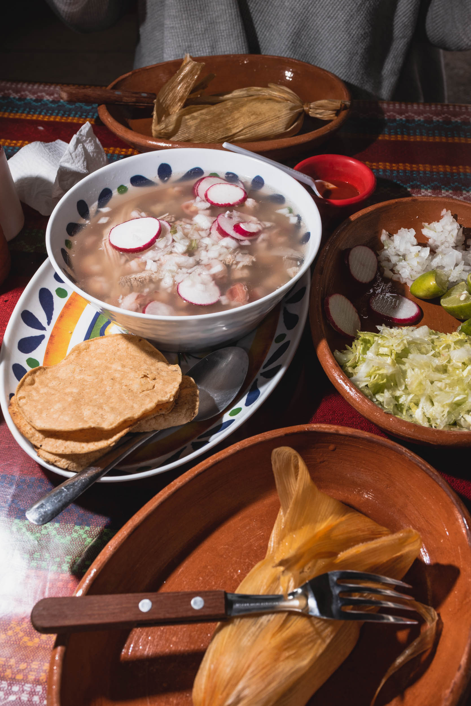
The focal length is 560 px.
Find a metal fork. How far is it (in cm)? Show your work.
Location: (225, 604)
Opposite edges: (31, 616), (409, 596)
Size in the image = √((409 − 31)² + (616 − 596)²) = 379 px
Real size ≈ 17.8 cm
Depth = focal length × real size ÷ size in the image = 560 × 17.8 ÷ 379 = 26.3 cm
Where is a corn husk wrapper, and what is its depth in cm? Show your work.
Location: (231, 111)
Opposite edges: (155, 108), (347, 106)
Size in the image = √((347 − 155)² + (108 − 106)²) = 192 px
Real size ≈ 19.3 cm
Depth = focal length × real size ÷ size in the image = 560 × 19.3 ÷ 192 = 56.3 cm
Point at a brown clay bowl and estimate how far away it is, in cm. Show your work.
Location: (229, 82)
Opposite edges: (98, 107), (348, 95)
Size in the image = √((348 − 98)² + (107 − 95)²) = 250 px
Real size ≈ 27.5 cm
Depth = focal length × real size ÷ size in the image = 560 × 27.5 ÷ 250 = 61.6 cm
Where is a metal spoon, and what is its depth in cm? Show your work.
Location: (212, 401)
Opposite edges: (30, 520), (248, 359)
Size in the image = √((248 − 30)² + (520 − 359)²) = 271 px
Real size ≈ 17.3 cm
Depth = focal length × real size ÷ size in the image = 560 × 17.3 ÷ 271 = 35.7 cm
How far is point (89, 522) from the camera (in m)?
0.335
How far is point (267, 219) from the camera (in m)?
0.442
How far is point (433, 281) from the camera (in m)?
0.430
